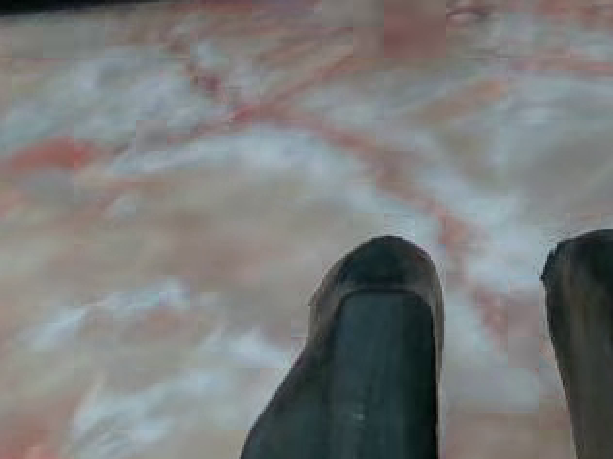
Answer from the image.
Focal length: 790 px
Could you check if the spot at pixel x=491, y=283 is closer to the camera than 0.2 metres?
No
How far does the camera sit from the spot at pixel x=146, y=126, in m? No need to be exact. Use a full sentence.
Measured from the camera, the spot at pixel x=146, y=126 is 0.51 metres away.
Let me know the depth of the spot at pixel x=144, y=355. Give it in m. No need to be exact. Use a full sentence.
From where the picture was taken, the spot at pixel x=144, y=355 is about 0.30 metres away.
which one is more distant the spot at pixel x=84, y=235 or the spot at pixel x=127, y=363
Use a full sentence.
For the spot at pixel x=84, y=235 versus the spot at pixel x=127, y=363, the deeper object is the spot at pixel x=84, y=235.
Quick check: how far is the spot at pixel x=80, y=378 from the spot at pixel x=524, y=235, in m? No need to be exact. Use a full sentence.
In the real scene, the spot at pixel x=80, y=378 and the spot at pixel x=524, y=235 are separated by 0.19 metres, point to point.
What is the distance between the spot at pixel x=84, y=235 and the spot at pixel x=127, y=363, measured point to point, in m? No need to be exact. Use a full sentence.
The distance of the spot at pixel x=84, y=235 from the spot at pixel x=127, y=363 is about 0.11 metres.
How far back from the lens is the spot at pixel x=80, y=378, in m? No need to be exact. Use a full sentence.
The z-distance from the camera to the spot at pixel x=80, y=378 is 0.30 metres.
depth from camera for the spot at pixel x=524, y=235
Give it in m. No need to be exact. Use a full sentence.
Looking through the camera, the spot at pixel x=524, y=235 is about 0.33 metres away.
